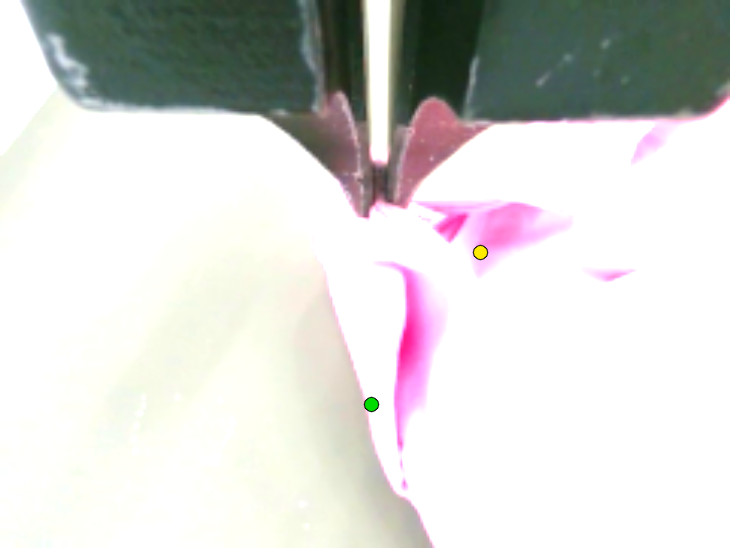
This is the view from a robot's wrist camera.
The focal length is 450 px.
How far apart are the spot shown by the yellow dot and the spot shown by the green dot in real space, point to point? 8.5 centimetres
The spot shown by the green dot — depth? 15.5 centimetres
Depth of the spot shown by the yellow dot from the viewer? 19.8 centimetres
